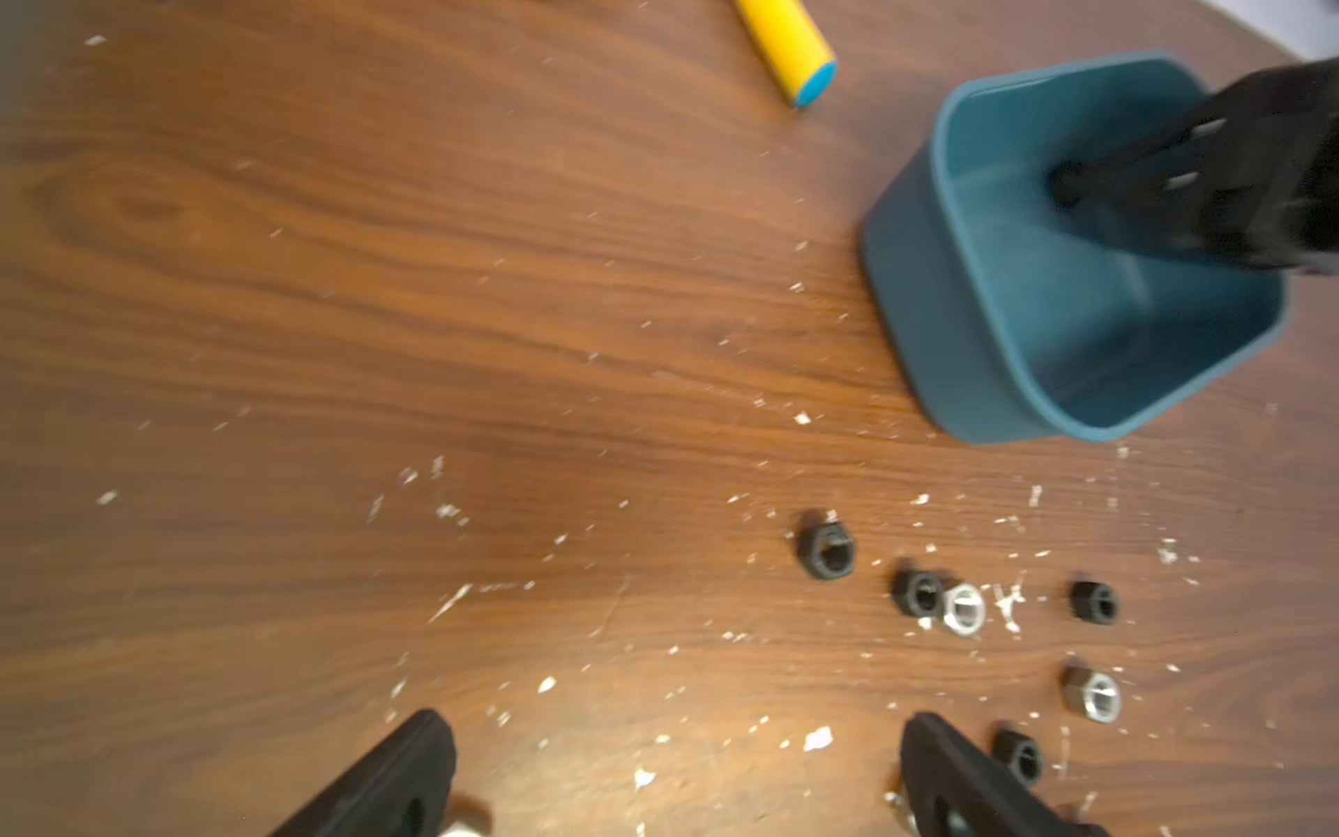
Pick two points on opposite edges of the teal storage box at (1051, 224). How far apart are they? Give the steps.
Actual size ≈ 15.9 cm
Edge pixels: (990, 78), (1137, 427)
Size in the image = sqrt((1137 - 990)^2 + (427 - 78)^2) = 379 px
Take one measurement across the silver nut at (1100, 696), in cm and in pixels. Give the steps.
Actual size ≈ 3.2 cm
Edge pixels: (1064, 685), (1120, 703)
Size in the image = sqrt((1120 - 1064)^2 + (703 - 685)^2) = 59 px
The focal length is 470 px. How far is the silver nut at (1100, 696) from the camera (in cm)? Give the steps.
Distance from the camera = focal length * actual size / size in the image = 470 * 3.2 / 59 = 25.5 cm
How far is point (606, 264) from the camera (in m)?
0.22
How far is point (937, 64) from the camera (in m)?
0.31
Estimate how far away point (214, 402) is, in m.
0.17
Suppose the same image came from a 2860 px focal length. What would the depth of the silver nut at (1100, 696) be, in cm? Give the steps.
Distance from the camera = focal length * actual size / size in the image = 2860 * 3.2 / 59 = 155.1 cm
